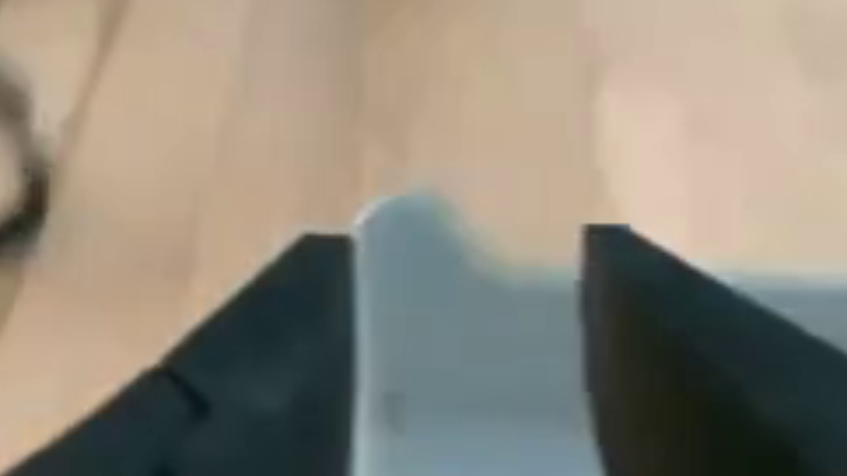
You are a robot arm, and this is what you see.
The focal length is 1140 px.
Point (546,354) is 3.5 cm above the work surface.
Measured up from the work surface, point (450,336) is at 3.7 cm.
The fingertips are 17.1 cm off the work surface.
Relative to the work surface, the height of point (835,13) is 0.0 cm.
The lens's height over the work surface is 24.7 cm.
